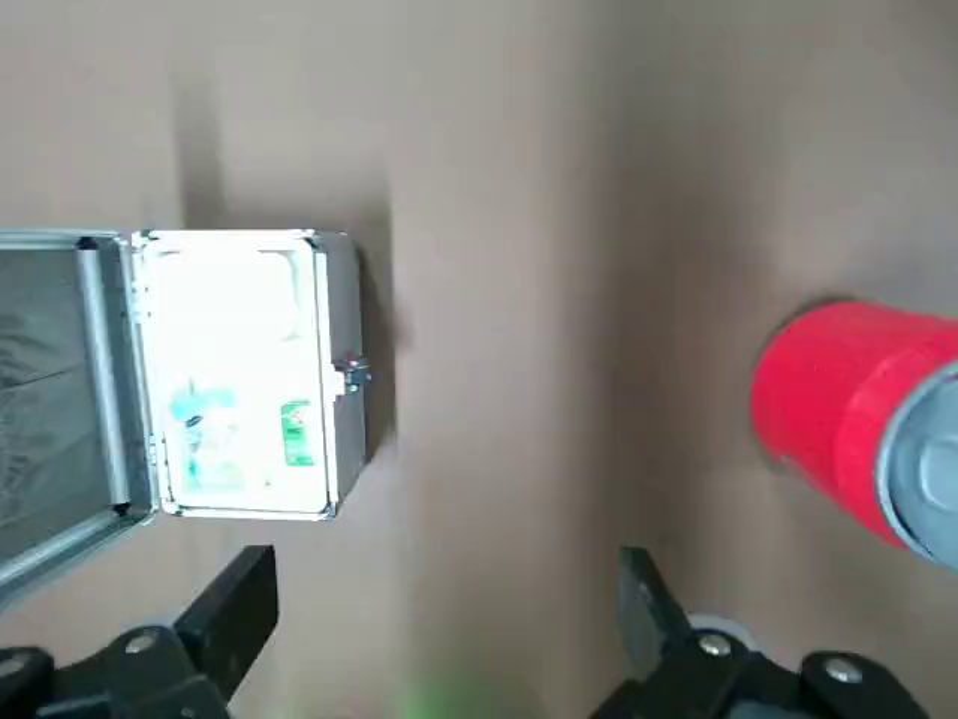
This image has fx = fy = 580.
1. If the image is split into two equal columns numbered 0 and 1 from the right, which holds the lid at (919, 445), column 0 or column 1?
column 0
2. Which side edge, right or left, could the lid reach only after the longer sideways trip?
left
